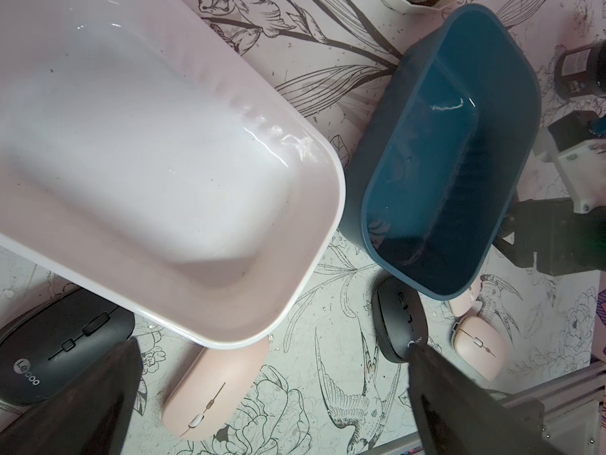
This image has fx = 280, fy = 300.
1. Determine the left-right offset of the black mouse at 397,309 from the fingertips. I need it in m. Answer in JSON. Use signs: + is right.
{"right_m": 0.137}
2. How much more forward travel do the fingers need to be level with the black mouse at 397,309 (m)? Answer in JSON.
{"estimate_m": 0.167}
